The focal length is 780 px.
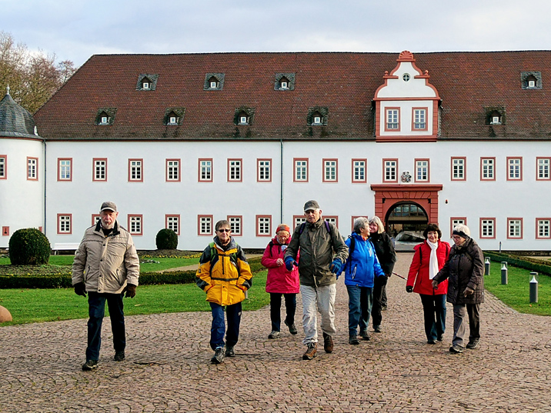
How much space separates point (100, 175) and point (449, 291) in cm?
3411

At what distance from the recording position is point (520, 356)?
368 inches

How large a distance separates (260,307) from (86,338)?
15.5 feet

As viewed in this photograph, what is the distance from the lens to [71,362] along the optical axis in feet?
29.2

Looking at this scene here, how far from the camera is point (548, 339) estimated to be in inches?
422

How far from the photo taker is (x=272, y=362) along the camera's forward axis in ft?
29.2

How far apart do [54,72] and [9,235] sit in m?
20.4

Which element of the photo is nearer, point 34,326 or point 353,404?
point 353,404

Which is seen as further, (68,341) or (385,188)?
(385,188)

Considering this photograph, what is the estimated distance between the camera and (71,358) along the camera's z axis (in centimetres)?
921

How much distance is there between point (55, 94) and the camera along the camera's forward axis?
43.6 metres

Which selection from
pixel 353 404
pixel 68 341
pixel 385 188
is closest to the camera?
pixel 353 404

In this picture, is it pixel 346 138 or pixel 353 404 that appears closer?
pixel 353 404

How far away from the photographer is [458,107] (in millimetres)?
42024

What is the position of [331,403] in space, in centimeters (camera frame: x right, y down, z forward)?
(50, 176, 699)

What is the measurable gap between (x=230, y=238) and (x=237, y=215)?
106 ft

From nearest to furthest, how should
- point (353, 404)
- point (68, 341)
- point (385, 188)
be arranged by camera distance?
1. point (353, 404)
2. point (68, 341)
3. point (385, 188)

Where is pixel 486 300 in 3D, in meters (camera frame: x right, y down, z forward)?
(4.34, 1.93, 16.16)

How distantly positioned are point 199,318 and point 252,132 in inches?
1154

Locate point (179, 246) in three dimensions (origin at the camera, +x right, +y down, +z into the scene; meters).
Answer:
(-5.11, 2.13, 41.62)

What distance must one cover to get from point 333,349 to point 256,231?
3181 centimetres

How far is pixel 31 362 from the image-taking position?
8882 millimetres

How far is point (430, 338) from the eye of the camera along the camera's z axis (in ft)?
33.9
